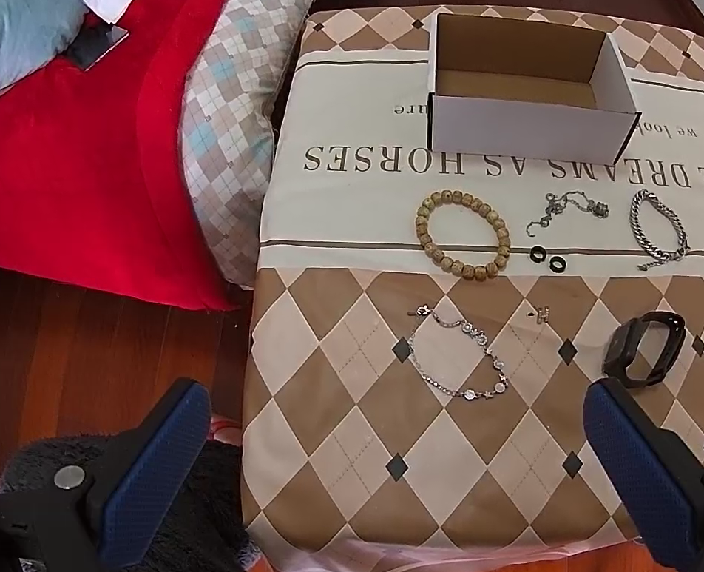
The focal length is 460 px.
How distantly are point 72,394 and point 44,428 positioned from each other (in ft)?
0.391

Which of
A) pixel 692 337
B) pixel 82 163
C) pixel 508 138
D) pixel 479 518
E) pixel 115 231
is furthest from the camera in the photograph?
pixel 115 231

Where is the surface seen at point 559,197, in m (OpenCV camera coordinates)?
(0.178, -0.075, 0.356)

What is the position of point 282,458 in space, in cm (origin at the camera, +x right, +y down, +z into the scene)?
(-5.0, 12.1, 30.2)

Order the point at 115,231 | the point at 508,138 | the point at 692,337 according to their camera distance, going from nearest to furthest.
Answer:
the point at 692,337
the point at 508,138
the point at 115,231

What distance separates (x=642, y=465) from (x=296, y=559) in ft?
0.970

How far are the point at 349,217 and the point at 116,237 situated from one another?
0.348 m

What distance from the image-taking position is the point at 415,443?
29.5 cm

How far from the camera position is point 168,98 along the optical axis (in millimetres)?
406

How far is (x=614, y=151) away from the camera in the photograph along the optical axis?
344mm

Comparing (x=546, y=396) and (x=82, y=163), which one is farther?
(x=82, y=163)

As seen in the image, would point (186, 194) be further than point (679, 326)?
Yes

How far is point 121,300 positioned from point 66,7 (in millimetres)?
608

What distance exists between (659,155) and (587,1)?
1234 mm

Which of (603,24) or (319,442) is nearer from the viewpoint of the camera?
(319,442)

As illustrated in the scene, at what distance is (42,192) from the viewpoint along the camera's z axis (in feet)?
1.590

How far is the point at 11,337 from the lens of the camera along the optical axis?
2.935 feet

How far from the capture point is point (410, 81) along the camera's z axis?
433 millimetres

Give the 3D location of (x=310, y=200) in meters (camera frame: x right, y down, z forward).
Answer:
(-0.036, -0.073, 0.385)

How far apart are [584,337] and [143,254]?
0.518 metres

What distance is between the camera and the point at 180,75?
1.370 ft

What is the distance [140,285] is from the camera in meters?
0.621

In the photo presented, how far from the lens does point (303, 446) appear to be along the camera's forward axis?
0.304 metres
